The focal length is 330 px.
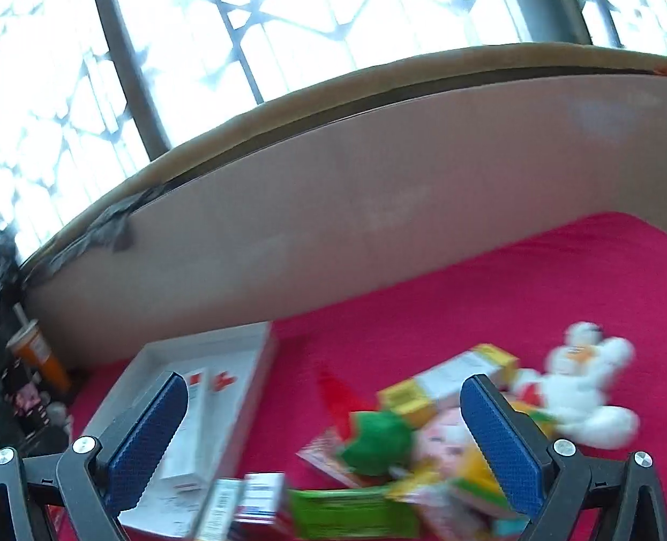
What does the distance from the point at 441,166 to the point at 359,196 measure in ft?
0.407

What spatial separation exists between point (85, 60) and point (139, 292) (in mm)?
602

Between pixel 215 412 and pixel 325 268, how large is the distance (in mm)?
255

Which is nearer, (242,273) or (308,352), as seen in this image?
(308,352)

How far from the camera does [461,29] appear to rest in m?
0.522

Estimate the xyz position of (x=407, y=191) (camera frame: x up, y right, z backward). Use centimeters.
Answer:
(11.0, 10.4, -44.3)

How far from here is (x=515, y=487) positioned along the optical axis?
6.2 centimetres

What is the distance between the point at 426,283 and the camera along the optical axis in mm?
461

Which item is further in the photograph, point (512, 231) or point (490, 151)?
point (512, 231)

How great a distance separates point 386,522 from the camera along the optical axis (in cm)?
17.5

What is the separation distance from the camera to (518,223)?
1.510 ft

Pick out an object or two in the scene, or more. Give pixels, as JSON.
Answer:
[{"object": "red cloth", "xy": [622, 271]}]

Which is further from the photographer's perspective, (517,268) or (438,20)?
(438,20)

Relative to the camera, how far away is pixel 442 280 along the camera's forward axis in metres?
0.454

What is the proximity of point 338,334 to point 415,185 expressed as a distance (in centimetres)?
23.0

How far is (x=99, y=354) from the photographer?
1.797ft

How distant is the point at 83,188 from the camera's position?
0.624 m

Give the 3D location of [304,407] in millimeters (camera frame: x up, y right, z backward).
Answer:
(-146, -31, -329)
